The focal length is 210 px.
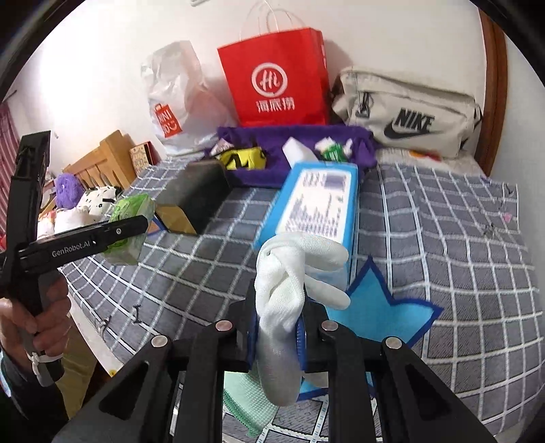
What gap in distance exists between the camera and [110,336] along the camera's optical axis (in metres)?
0.19

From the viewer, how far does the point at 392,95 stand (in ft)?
1.04

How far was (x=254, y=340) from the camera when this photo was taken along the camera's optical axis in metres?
0.08

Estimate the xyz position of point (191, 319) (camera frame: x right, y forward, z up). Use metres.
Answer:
(-0.097, 0.211, -0.100)

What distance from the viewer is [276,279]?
0.09 metres

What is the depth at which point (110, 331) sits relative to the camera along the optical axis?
199mm

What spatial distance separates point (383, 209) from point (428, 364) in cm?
21.4

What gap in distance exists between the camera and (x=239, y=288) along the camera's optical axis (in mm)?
228

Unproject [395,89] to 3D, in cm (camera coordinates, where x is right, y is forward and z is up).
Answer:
(24.5, 30.8, 29.4)

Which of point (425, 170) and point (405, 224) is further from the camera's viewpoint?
point (425, 170)

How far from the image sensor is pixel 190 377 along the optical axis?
0.05m

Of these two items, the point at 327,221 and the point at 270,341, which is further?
the point at 327,221

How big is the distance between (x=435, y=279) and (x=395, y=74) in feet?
1.35

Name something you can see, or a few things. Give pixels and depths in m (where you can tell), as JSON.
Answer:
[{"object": "blue tissue pack", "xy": [320, 201], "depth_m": 0.218}, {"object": "white glove", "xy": [290, 290], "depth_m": 0.088}, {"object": "mint cloth", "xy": [249, 399]}]

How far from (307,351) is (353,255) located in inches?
7.15

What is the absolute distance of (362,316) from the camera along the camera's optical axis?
180mm

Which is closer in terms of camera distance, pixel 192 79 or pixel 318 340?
pixel 318 340

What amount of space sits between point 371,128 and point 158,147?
0.87 meters
